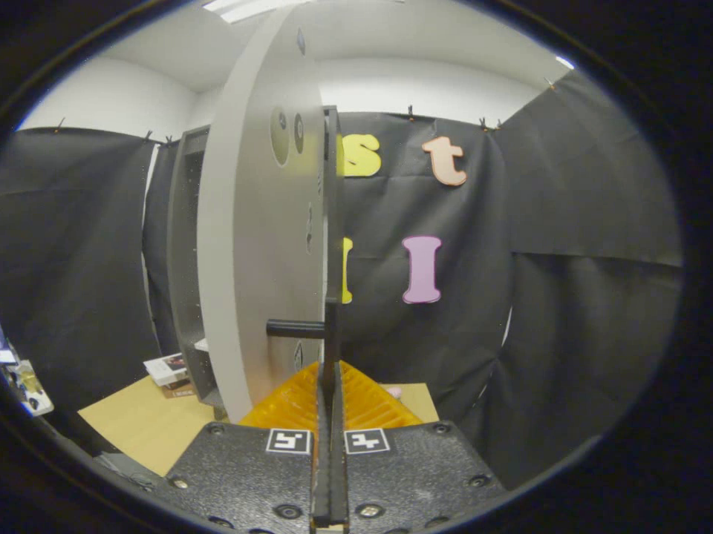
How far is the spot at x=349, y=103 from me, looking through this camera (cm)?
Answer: ~92.7 centimetres
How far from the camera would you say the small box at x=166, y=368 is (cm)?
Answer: ~60.6 centimetres
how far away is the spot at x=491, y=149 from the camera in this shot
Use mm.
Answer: ~845 millimetres
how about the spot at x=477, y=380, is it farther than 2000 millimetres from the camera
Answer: no
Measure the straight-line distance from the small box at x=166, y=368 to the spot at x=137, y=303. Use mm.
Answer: ~505 millimetres
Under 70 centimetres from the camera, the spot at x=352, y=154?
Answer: no
